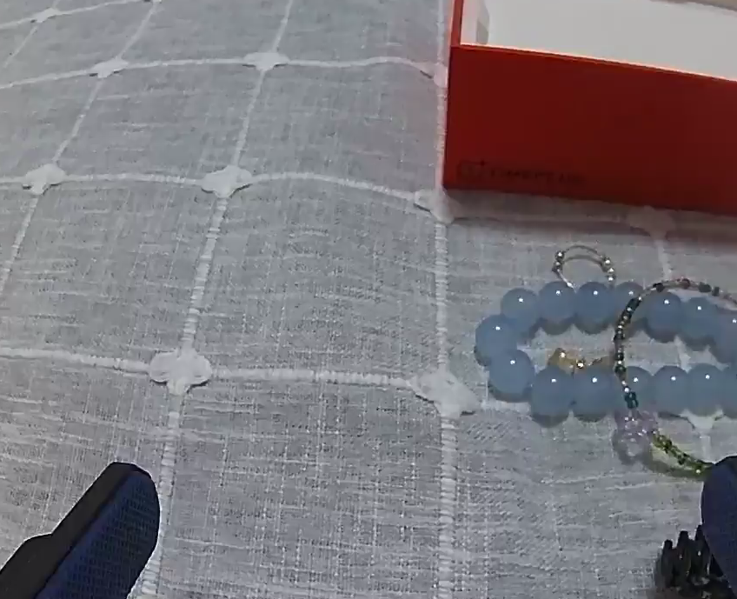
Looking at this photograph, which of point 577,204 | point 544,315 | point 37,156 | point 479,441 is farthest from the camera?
point 37,156

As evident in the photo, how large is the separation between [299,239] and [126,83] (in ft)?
0.404

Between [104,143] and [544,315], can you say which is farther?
[104,143]

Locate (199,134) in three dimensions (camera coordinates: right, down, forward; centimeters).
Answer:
(-6.4, -6.0, 22.6)

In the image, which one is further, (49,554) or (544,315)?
(544,315)

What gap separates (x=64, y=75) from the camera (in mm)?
259

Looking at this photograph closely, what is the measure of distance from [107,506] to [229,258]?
0.360ft

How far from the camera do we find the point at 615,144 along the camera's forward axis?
184mm

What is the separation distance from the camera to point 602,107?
0.172 metres

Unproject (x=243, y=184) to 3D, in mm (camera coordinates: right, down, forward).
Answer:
(-42, -38, 210)

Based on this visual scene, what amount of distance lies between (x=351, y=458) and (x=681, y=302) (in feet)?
0.358

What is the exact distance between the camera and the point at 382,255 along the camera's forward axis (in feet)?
0.631

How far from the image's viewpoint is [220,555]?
14.3 cm

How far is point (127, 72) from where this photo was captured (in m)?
0.255

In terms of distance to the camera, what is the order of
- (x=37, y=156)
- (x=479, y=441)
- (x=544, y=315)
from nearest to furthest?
1. (x=479, y=441)
2. (x=544, y=315)
3. (x=37, y=156)

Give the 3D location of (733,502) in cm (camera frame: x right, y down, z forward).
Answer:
(6.2, 3.7, 9.4)

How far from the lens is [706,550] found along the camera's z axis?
0.413 feet

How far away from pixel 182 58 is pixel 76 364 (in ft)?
0.491

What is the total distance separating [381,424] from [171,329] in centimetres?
6.7

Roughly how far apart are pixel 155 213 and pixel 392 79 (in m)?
0.105

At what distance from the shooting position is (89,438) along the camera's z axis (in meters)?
0.161

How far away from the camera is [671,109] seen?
167mm

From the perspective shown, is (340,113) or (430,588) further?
(340,113)
